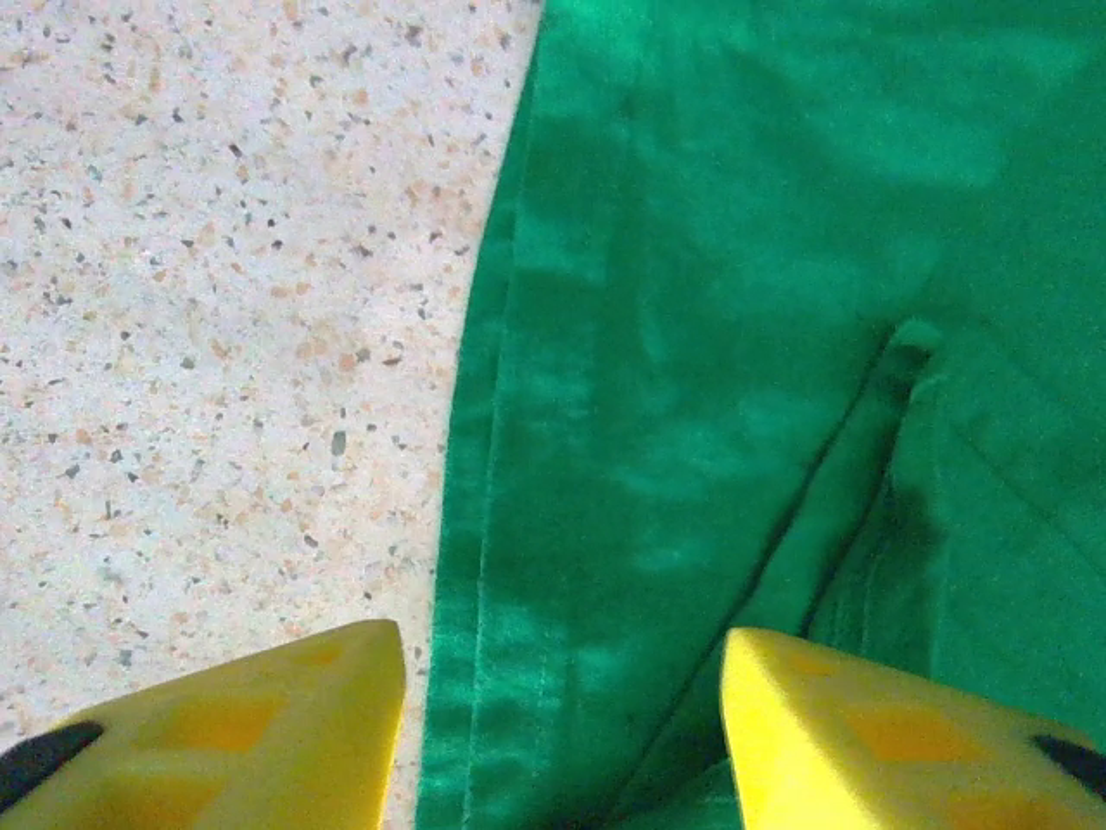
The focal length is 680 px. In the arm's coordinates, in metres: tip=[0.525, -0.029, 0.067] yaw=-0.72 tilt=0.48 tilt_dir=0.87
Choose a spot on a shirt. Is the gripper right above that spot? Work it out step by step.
Shirt: at (726, 346)
Going straight down, the gripper lands at: (566, 577)
Gap right in the image ≈ 0.034 m
Gap up in the image ≈ 0.049 m
Image right, in the arm's axes = (cos(yaw), sin(yaw)) = (cos(-0.72), sin(-0.72)) = (0.752, -0.659)
Image up, in the arm's axes = (-sin(yaw), cos(yaw)) = (0.659, 0.752)
Move = gap right · image right + gap up · image up = 0.034 · (0.752, -0.659) + 0.049 · (0.659, 0.752) = (0.058, 0.014) m
Target = tip + move = (0.525, -0.029) + (0.058, 0.014) = (0.583, -0.015) m
Distance to move = √(0.058² + 0.014²) = 0.060 m
Lined up (within 0.02 m)? 0.060 ≥ 0.02, so no
